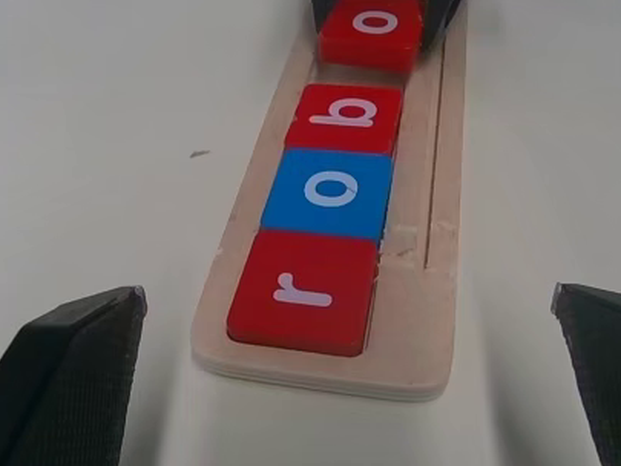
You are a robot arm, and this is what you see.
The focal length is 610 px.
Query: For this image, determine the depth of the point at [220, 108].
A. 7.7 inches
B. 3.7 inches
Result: A
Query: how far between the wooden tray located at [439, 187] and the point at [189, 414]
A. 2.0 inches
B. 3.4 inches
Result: B
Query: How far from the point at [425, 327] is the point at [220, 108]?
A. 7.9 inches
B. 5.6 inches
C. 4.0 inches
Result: C
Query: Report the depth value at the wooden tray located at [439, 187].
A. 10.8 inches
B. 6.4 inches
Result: B
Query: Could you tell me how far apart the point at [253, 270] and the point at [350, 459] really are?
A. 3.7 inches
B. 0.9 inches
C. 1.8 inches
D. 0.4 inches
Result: C
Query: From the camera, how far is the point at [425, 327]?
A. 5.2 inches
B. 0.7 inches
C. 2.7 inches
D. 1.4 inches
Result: A
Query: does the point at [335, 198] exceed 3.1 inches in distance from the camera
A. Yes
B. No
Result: A
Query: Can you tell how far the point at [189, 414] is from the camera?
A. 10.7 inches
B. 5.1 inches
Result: B
